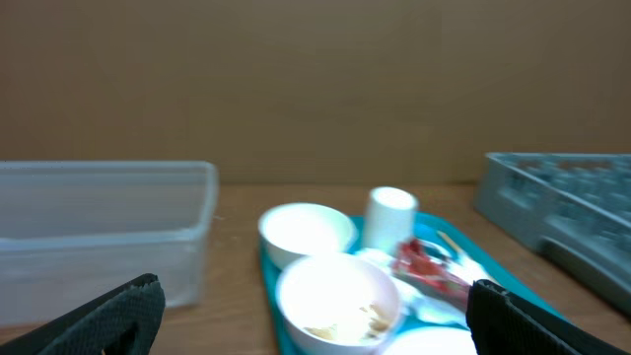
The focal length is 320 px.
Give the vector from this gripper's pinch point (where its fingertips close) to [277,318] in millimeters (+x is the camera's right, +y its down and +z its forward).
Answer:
(-38, 105, 223)

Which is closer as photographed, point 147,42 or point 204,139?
point 147,42

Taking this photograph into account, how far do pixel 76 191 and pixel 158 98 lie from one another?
19.8 cm

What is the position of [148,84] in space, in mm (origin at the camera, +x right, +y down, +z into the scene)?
(-277, -155, 523)

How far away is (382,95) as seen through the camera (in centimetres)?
60.5

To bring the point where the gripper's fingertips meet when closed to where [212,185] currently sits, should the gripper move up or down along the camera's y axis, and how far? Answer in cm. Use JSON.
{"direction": "up", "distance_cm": 2.5}

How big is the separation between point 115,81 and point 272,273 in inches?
15.98

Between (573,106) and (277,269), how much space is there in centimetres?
73.6

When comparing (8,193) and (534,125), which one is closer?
(8,193)

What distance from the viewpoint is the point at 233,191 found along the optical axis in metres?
0.589

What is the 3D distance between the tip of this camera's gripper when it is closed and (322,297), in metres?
0.268

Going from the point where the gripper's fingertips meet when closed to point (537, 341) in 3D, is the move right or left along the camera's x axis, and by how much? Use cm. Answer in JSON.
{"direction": "right", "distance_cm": 4.8}

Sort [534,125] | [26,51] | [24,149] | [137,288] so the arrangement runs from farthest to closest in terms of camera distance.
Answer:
[534,125]
[24,149]
[26,51]
[137,288]

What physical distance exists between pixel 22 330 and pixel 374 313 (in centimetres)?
33.2

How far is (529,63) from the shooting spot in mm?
636

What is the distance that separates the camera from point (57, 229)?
43.2 cm

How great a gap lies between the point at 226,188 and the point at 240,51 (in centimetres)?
24.3

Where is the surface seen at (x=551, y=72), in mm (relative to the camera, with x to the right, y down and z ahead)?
(484, -219, 653)

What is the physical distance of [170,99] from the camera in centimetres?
53.9

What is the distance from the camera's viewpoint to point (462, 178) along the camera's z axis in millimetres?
720

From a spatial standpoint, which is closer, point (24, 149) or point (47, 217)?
point (47, 217)

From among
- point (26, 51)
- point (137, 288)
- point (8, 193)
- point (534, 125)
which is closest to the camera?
point (137, 288)

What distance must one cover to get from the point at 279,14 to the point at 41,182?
0.413m

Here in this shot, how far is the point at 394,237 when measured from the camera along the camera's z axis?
416 mm

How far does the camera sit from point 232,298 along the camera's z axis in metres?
0.349

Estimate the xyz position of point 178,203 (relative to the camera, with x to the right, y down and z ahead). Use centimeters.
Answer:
(-19.6, 3.6, 45.3)

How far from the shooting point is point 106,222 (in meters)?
0.443
